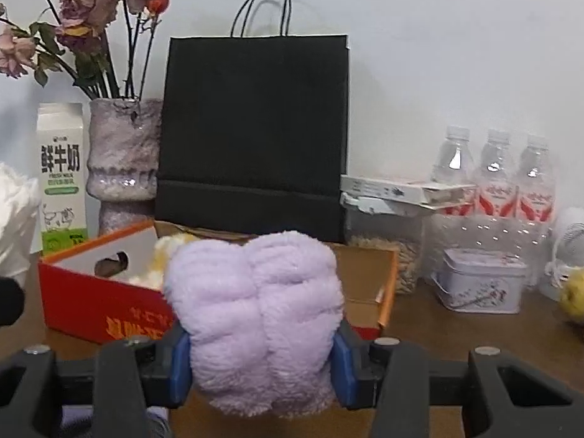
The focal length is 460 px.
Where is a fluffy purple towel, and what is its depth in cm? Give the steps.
Pixel: (259, 308)
Edges: (189, 334), (340, 318)
Size in the image = √((340 − 189)² + (334 − 318)²) = 152 px
Actual size ≈ 4.2 cm
Depth = focal length × actual size ÷ size in the image = 460 × 4.2 ÷ 152 = 12.7 cm
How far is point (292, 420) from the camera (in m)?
0.318
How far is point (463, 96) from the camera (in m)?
0.611
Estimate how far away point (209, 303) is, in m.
0.122
